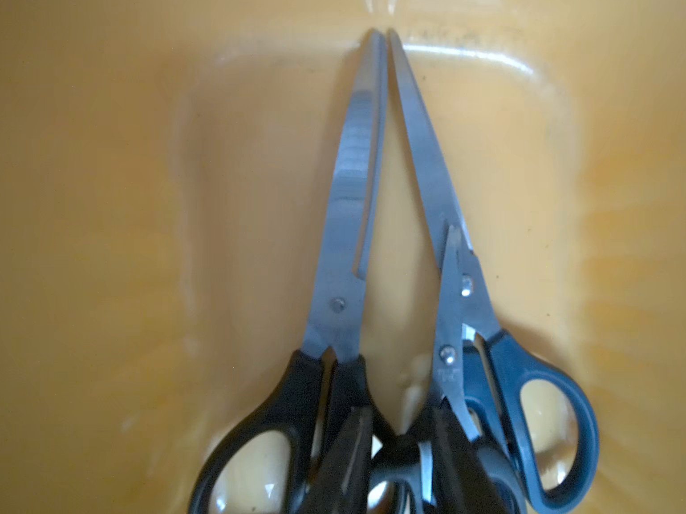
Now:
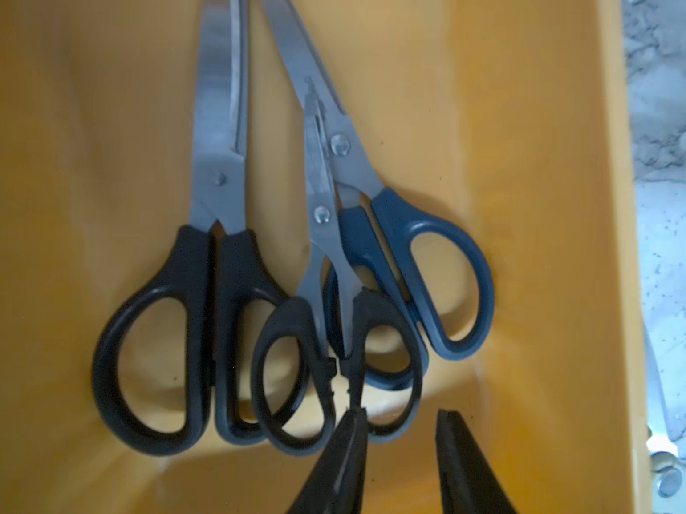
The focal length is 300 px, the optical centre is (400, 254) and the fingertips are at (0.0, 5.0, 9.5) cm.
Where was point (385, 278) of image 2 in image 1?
[492, 420]
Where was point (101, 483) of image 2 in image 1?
out of view
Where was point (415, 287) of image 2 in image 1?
[521, 436]
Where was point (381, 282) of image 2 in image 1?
[487, 426]
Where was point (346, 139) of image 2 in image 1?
[472, 280]
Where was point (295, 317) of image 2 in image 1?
[405, 465]
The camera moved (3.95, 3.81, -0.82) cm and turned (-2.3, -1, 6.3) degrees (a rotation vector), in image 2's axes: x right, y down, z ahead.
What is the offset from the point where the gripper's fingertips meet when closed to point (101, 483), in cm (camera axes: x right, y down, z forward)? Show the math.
Match in image 1: out of view, so can't triangulate
Estimated depth ≈ 9.9 cm
Right of the camera ≈ -9.9 cm
Down from the camera ≈ 7.1 cm
Offset = (right, down, depth) − fingertips = (-9.9, 7.1, 9.9) − (0.0, 5.0, 9.5) = (-9.9, 2.1, 0.4) cm
Would the fingertips close on that exact spot? no
